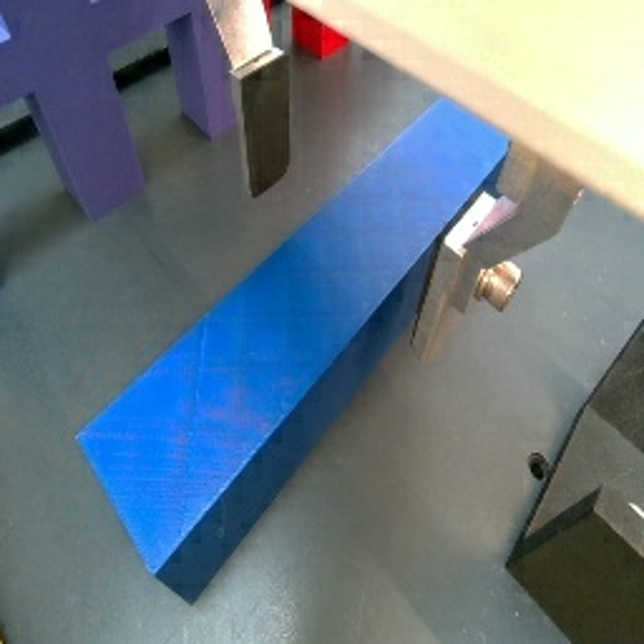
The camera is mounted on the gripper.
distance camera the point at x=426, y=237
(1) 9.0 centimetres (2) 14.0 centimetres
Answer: (2)
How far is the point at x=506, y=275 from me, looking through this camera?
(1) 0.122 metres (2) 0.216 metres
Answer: (1)
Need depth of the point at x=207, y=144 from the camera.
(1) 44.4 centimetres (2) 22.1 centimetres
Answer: (2)
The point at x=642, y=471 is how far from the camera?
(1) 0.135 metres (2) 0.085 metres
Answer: (1)
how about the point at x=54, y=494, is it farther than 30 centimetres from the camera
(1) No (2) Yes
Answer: (1)
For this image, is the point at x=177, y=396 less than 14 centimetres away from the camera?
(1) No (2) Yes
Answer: (2)
